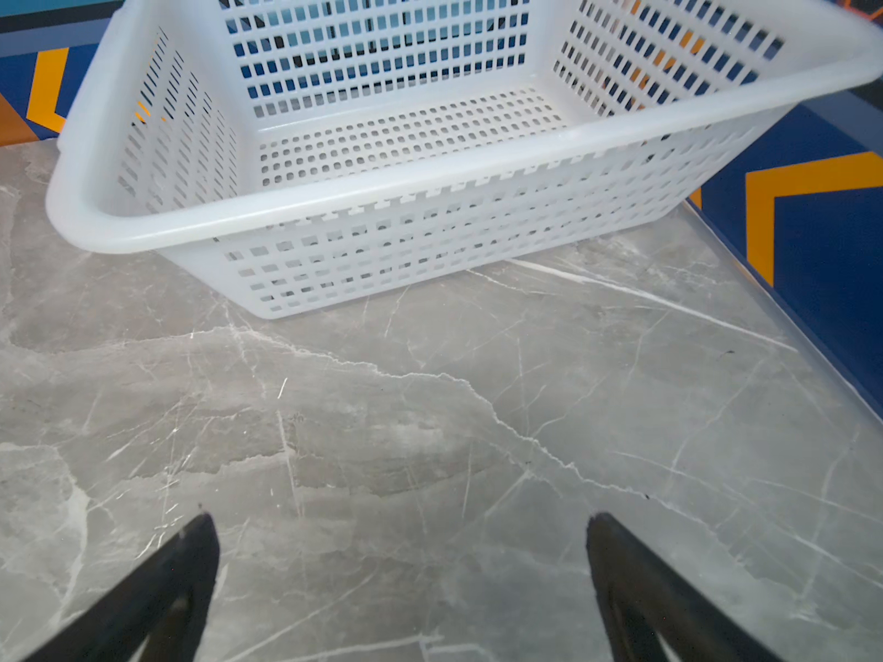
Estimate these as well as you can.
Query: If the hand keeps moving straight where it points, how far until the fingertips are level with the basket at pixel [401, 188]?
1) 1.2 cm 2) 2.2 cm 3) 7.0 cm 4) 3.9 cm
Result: 3)
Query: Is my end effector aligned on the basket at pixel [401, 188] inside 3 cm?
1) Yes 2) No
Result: 2)
